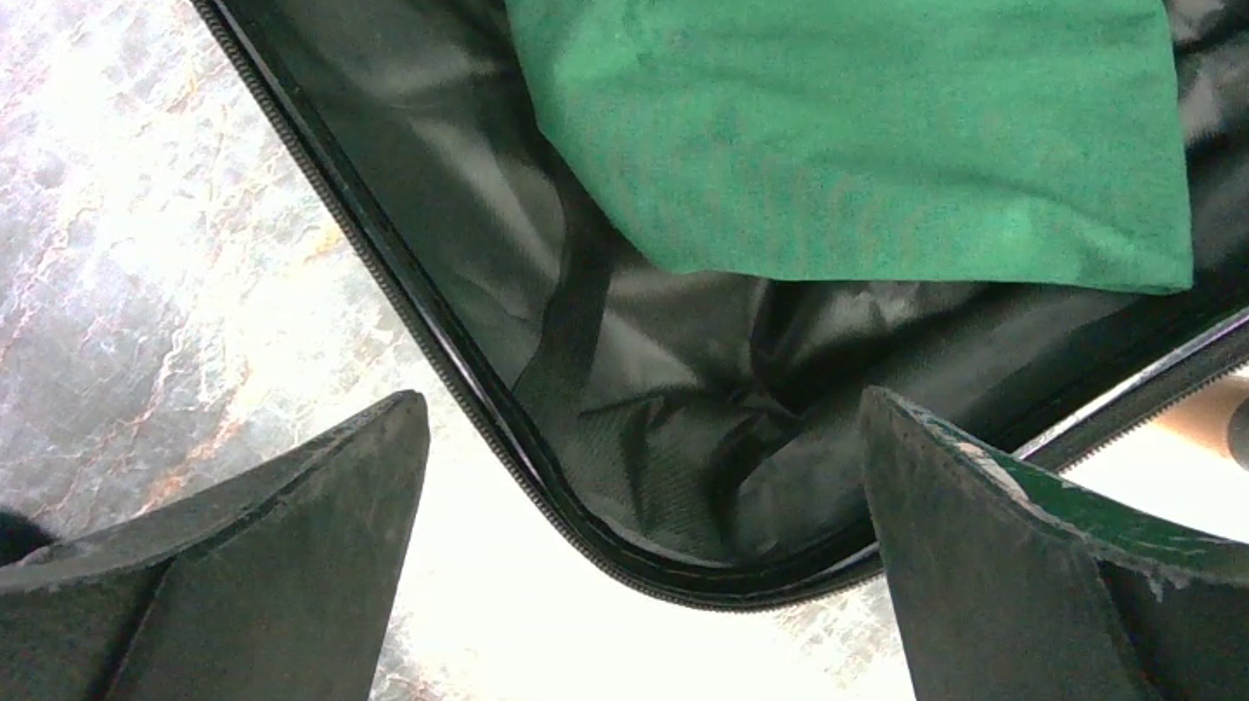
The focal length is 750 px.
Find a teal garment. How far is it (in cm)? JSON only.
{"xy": [854, 82], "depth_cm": 24.3}
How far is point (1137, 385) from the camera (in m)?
0.203
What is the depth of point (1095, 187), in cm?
22.9
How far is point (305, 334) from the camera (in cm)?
32.9
